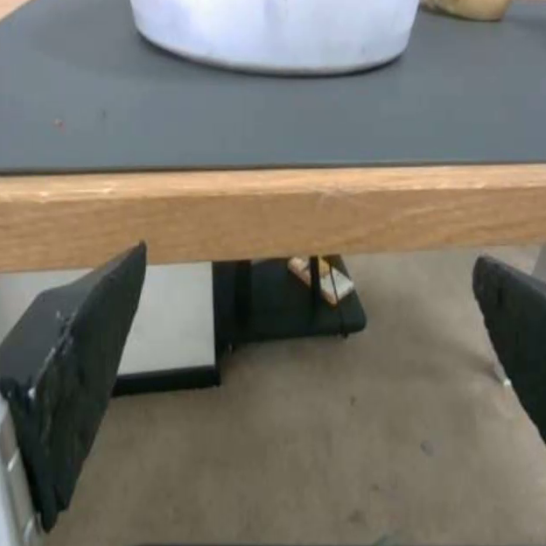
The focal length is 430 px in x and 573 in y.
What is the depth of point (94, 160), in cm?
15.5
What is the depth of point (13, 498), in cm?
7.2
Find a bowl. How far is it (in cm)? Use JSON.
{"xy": [276, 15], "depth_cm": 24.0}
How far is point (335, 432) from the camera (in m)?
1.04
